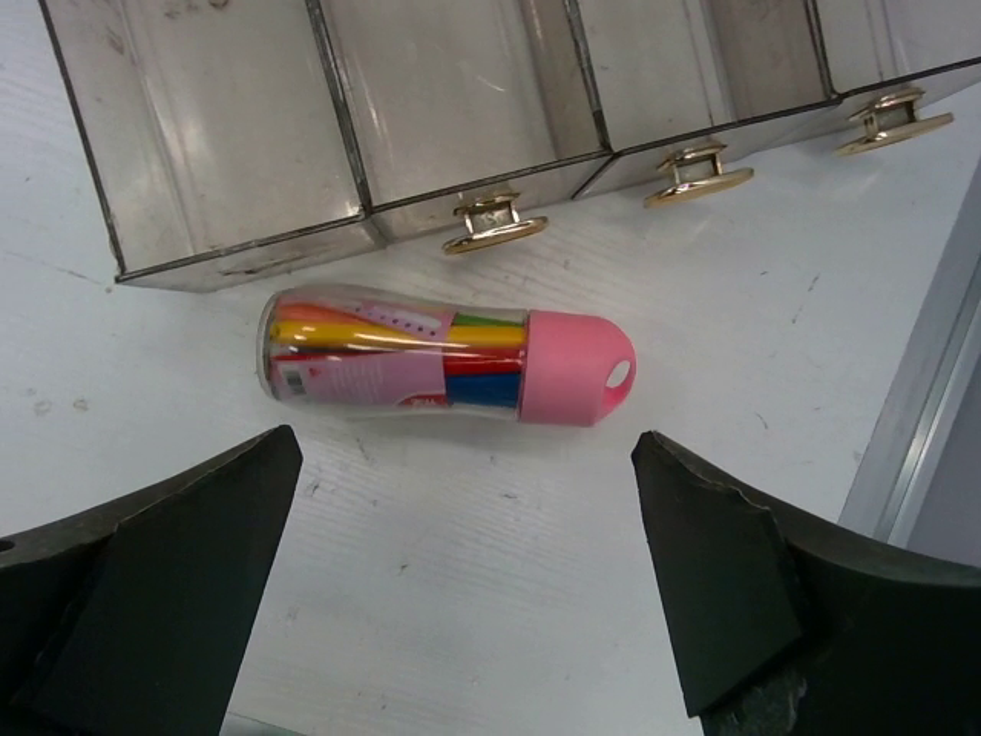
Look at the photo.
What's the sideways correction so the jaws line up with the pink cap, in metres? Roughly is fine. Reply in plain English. The arm's lateral step to align the jaws with the pink cap is 0.03 m to the right.
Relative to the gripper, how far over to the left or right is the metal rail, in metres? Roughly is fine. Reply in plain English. The off-center distance of the metal rail from the gripper centerline is 0.21 m to the right.
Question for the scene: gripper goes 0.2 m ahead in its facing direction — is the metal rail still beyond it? no
